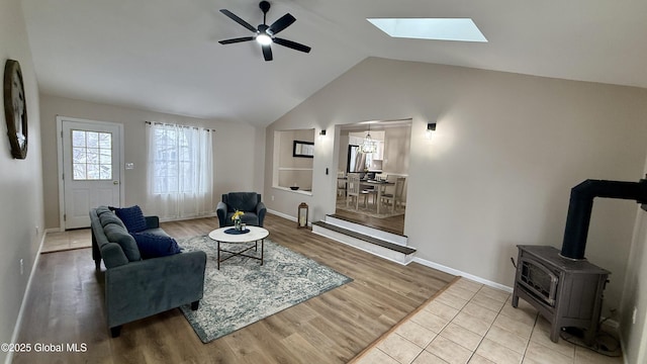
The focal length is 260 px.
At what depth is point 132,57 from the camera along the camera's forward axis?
366 centimetres

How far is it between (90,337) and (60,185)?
13.3 ft

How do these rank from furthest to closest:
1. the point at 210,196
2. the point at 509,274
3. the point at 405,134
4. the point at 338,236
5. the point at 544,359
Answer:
the point at 405,134 > the point at 210,196 > the point at 338,236 > the point at 509,274 > the point at 544,359

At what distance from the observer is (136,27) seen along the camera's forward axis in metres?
3.13

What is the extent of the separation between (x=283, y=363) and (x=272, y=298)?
0.92m

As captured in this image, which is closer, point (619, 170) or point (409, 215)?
point (619, 170)

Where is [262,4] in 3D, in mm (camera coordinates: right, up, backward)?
(-681, 1974, -2912)

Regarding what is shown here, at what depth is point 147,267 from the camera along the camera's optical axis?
2.20 m

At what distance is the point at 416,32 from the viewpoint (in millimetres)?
2836

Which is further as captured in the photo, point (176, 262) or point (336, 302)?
point (336, 302)

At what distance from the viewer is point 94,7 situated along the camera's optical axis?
277 centimetres

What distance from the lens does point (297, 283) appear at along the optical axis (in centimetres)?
322

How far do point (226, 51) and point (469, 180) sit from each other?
3.94 m

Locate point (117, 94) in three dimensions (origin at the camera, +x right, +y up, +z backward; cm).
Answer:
(-370, 157, -471)

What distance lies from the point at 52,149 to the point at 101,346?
443 cm

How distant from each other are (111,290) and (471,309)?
11.2 feet

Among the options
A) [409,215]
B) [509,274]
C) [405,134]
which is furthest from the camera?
[405,134]

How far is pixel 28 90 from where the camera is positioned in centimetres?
303

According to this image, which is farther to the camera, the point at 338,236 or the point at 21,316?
the point at 338,236

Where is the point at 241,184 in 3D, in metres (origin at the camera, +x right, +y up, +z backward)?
(-2.27, -0.07, -7.20)

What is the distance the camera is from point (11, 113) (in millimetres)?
1943

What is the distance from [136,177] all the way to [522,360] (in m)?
6.69

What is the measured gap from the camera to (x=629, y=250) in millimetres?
2588
